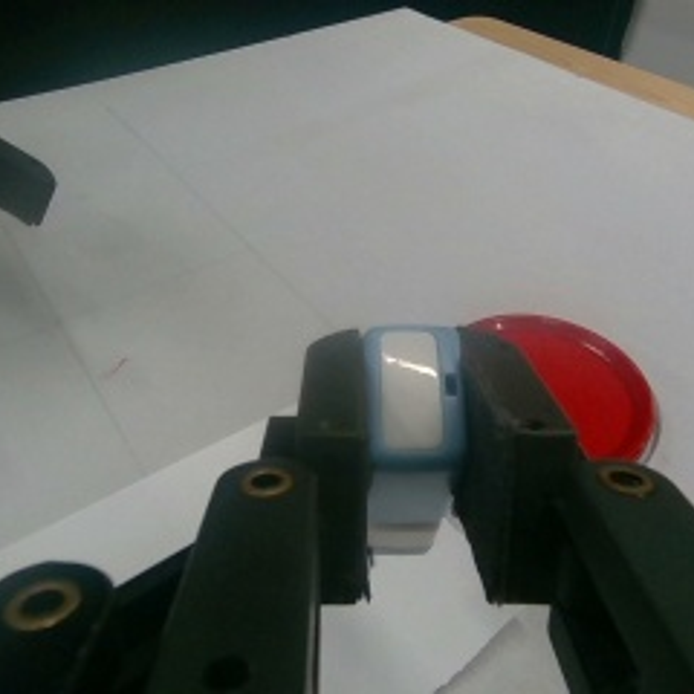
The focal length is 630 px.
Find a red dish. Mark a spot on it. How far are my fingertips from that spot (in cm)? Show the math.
Where the fingertips would meet: pixel (401, 382), depth ≈ 11.2 cm
Red dish: pixel (594, 377), depth ≈ 22.1 cm
Forward = object depth − fingertip depth = 22.1 − 11.2 = 10.9 cm
Right of the fingertips ≈ 7.6 cm
Down from the fingertips ≈ 0.4 cm
Total distance = √(forward² + right² + down²) = √(10.9² + 7.6² + 0.4²) = 13.3 cm
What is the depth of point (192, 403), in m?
0.231
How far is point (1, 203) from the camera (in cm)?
23.9
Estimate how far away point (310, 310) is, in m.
0.268
